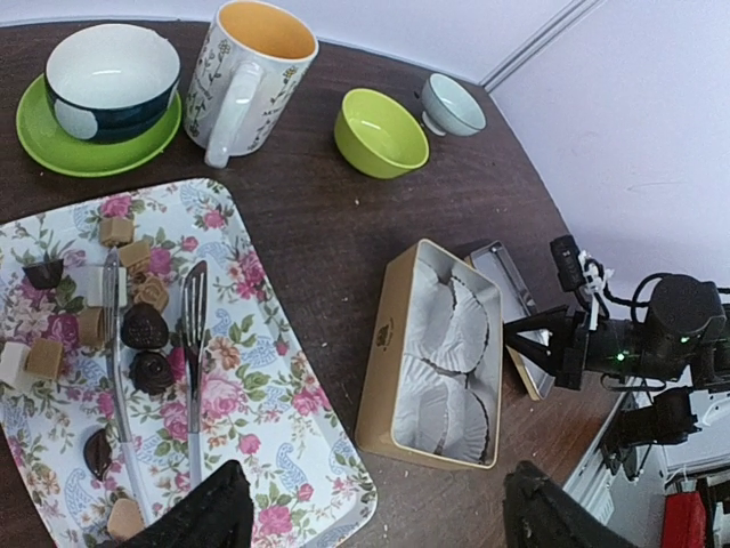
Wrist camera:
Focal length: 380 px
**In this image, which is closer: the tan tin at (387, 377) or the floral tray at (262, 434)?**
the floral tray

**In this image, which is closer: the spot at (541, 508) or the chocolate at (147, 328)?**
the spot at (541, 508)

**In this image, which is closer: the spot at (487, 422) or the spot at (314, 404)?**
the spot at (314, 404)

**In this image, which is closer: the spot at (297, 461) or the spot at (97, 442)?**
the spot at (97, 442)

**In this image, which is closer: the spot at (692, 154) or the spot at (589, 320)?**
the spot at (589, 320)

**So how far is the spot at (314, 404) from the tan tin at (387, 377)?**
6.0 centimeters

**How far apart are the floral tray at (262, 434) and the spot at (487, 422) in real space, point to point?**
19.7 centimeters

